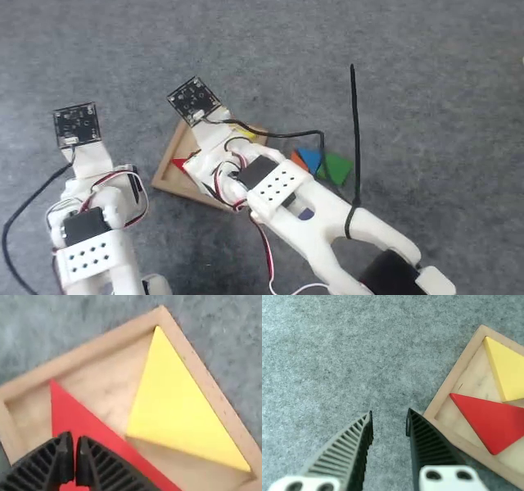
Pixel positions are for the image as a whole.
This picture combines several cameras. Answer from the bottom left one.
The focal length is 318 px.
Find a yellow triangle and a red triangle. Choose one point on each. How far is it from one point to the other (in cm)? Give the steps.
Yellow triangle: pixel (176, 407), depth ~ 18.0 cm
Red triangle: pixel (72, 412), depth ~ 18.3 cm
Gap in the image plane ~ 5.9 cm
Depth gap = 18.3 - 18.0 = 0.3 cm
Total distance = sqrt(gap in the image plane**2 + depth gap**2) = sqrt(5.9**2 + 0.3**2) = 5.9 cm
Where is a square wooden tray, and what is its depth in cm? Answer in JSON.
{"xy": [0, 407], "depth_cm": 18.4}
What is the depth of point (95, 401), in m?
0.19
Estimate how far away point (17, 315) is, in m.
0.21
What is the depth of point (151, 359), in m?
0.19
